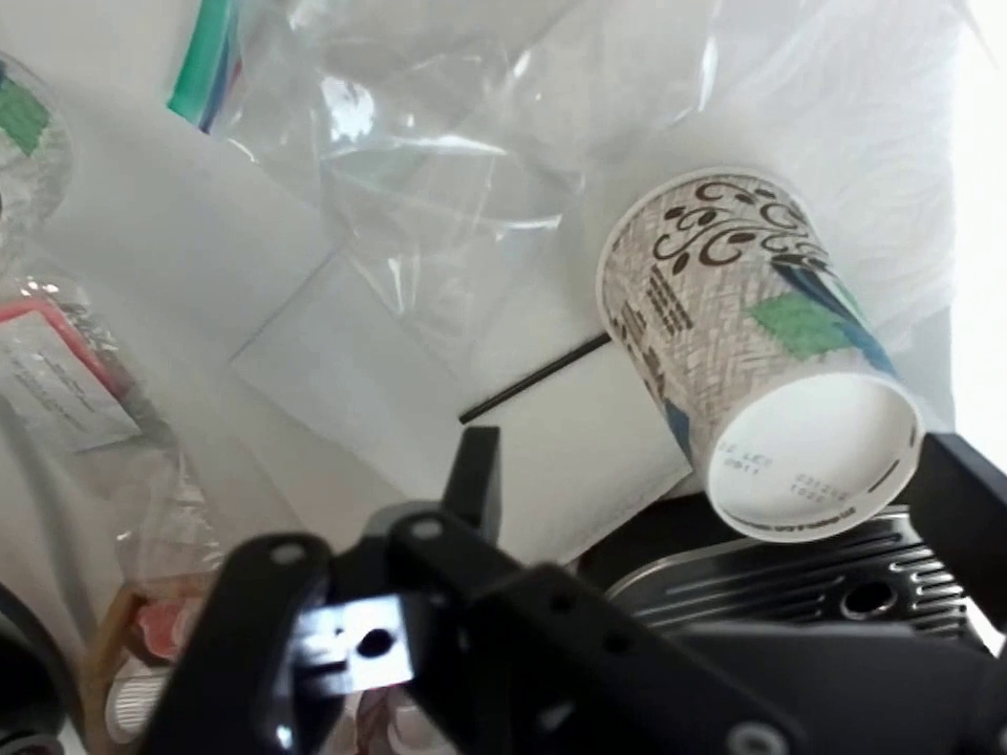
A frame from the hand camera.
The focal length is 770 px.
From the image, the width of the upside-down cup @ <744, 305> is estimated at 6.6cm.
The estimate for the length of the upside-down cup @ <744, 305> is 13.7cm.
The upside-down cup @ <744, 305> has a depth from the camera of 22.7cm.
